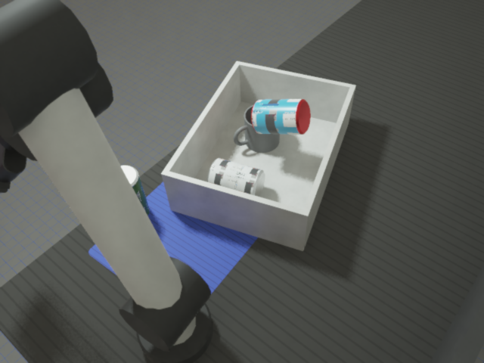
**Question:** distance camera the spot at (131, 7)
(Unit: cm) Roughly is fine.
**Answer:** 330cm

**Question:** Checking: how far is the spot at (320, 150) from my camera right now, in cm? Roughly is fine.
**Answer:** 108cm

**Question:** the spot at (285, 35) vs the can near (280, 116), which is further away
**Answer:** The spot at (285, 35)

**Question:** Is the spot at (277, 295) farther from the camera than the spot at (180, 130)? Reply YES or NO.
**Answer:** NO

